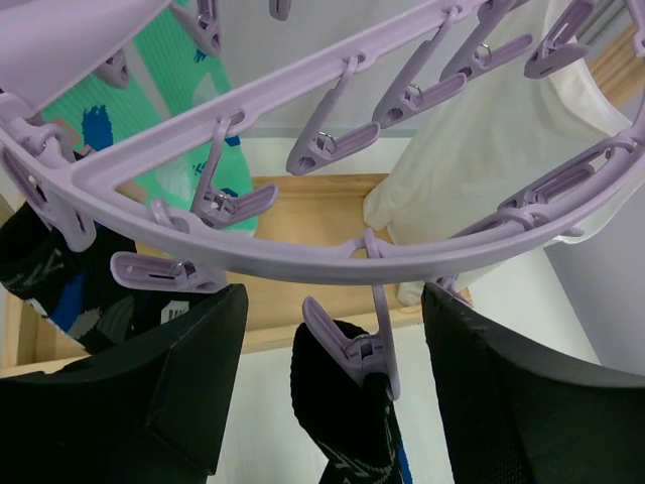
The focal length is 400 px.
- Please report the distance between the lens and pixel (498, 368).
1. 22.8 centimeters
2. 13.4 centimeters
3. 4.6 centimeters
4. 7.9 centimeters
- 4
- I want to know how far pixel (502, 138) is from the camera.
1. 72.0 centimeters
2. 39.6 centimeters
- 2
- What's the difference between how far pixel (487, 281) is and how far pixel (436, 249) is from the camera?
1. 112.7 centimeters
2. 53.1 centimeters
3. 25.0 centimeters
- 2
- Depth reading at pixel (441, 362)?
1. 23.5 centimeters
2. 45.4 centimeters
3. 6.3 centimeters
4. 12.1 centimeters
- 4
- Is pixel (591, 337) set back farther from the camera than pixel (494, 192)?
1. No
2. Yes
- 2
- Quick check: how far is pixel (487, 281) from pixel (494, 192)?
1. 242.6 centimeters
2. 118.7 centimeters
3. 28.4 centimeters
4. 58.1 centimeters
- 3
